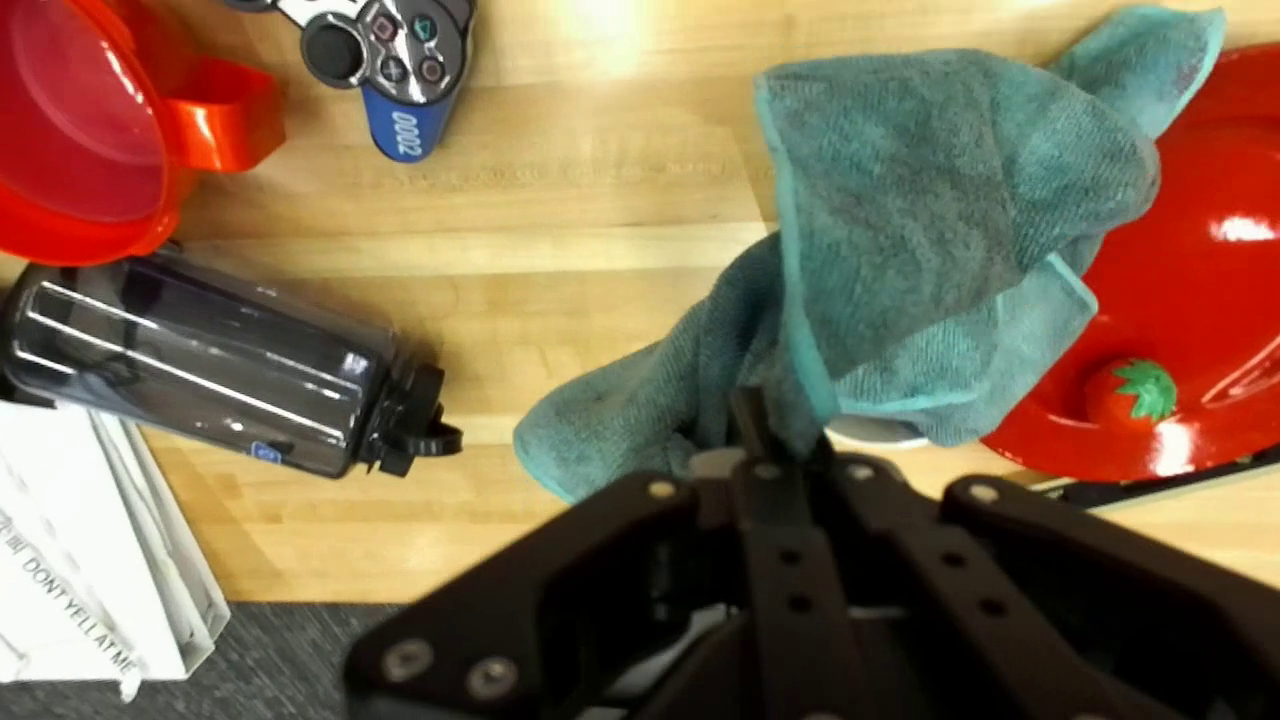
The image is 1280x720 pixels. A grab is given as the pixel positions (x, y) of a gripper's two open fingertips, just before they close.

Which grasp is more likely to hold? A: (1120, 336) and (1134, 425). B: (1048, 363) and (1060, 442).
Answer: A

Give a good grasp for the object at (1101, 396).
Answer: [[1068, 424], [1171, 348]]

